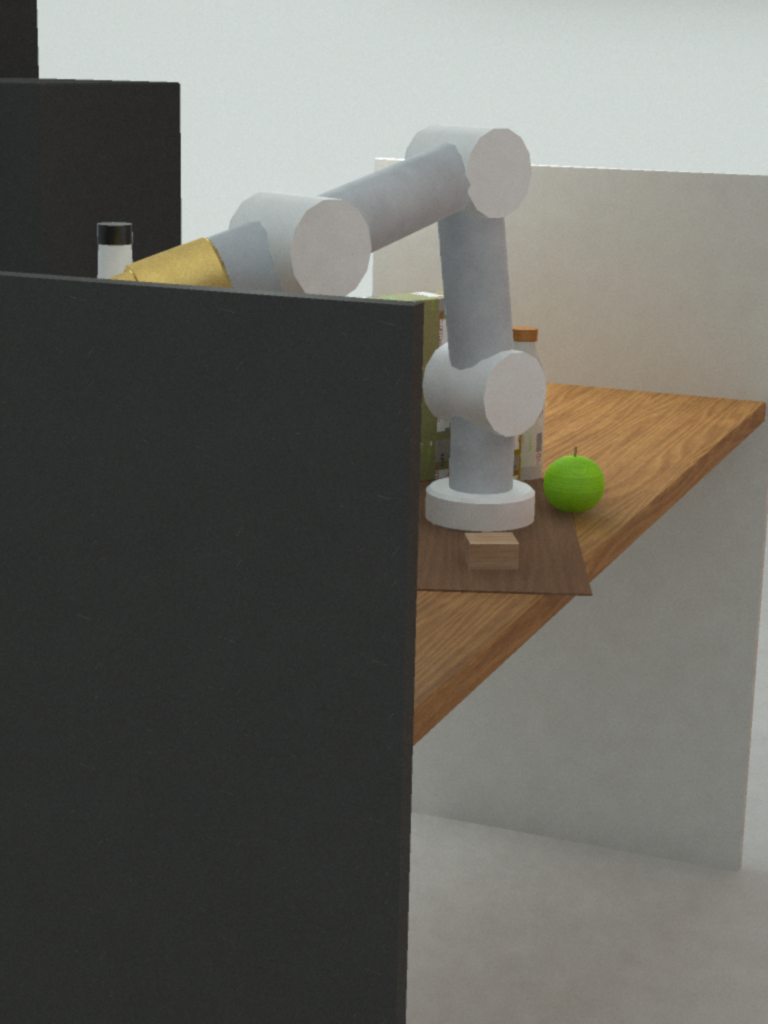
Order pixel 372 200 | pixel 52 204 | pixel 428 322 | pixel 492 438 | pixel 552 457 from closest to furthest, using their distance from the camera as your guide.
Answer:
1. pixel 372 200
2. pixel 492 438
3. pixel 428 322
4. pixel 552 457
5. pixel 52 204

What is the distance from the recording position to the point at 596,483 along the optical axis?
5.898 ft

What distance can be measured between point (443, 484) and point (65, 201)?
1.969 meters

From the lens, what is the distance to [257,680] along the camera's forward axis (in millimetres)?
1253

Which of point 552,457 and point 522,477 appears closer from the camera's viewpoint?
point 522,477

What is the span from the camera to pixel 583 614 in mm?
2626

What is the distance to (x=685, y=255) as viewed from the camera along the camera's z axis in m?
2.453

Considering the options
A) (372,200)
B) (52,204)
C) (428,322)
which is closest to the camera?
(372,200)

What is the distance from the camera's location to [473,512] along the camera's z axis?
1.724 metres

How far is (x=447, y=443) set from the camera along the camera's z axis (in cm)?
195.3

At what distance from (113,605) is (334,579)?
0.177 m

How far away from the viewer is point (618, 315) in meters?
2.507

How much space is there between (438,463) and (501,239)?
13.40 inches

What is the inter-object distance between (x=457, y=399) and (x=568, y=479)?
6.05 inches

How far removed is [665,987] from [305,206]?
1.287 metres

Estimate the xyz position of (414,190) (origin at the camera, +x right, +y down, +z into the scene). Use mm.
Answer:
(26, -279, 1554)

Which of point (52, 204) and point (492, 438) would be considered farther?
point (52, 204)

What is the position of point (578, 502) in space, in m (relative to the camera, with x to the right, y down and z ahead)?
(0.195, -0.010, 1.797)

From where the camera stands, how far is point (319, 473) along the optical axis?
3.931ft

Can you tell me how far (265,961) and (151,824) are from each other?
0.425ft

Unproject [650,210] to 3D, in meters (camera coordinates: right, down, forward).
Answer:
(0.365, -0.413, 2.457)

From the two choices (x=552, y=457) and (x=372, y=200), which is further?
(x=552, y=457)

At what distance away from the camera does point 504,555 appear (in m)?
1.611
